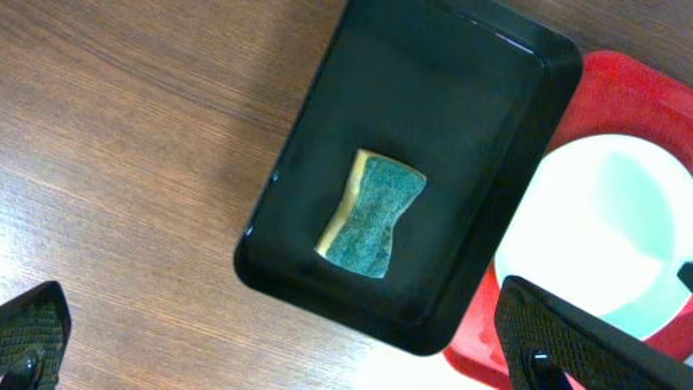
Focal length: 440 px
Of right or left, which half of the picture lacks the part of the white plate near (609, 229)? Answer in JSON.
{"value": "left"}
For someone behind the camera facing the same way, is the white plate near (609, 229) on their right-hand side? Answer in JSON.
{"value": "yes"}
